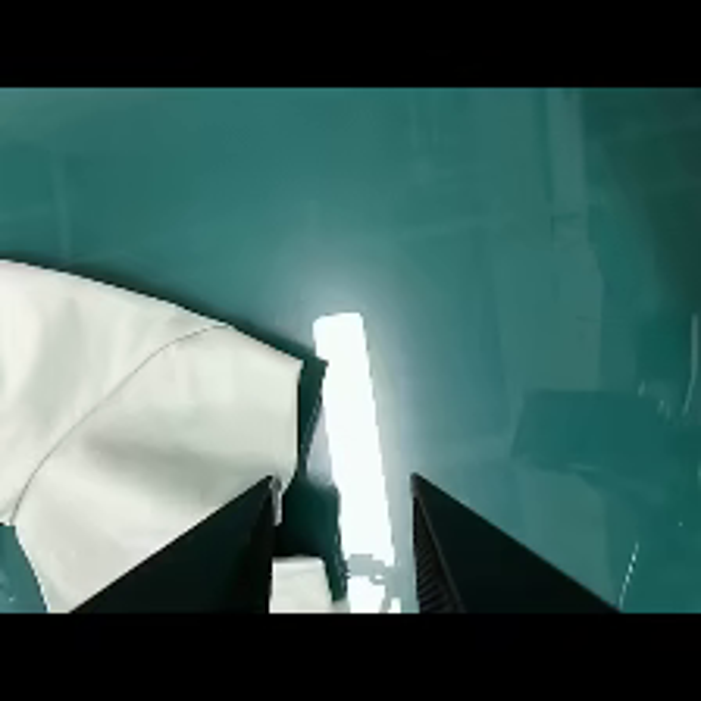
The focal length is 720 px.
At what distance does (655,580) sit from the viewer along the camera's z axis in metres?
0.305

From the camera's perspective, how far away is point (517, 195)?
0.309m

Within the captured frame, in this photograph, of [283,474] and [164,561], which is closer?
[164,561]

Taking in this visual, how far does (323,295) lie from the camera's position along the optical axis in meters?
0.343

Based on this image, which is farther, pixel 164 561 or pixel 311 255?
pixel 311 255

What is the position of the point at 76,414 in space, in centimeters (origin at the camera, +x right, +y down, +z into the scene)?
(-11.7, 1.3, 36.9)

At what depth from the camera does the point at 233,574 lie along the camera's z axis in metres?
0.125

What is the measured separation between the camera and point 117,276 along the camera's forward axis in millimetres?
384

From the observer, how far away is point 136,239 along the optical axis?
0.378 meters

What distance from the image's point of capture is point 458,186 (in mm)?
317

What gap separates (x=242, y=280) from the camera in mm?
357

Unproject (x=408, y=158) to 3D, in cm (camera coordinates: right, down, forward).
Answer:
(4.7, -10.4, 32.3)

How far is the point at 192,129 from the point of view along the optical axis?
1.189 feet

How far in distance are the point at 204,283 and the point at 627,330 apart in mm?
198

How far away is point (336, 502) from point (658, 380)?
0.501 feet

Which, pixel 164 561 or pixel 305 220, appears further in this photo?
pixel 305 220

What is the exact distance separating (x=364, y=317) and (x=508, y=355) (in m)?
0.068

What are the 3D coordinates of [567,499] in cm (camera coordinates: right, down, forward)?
(11.6, 4.8, 31.6)

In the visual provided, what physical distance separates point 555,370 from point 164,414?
184mm

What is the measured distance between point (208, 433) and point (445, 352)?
11.9 cm

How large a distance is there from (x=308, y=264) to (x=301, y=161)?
0.161 ft
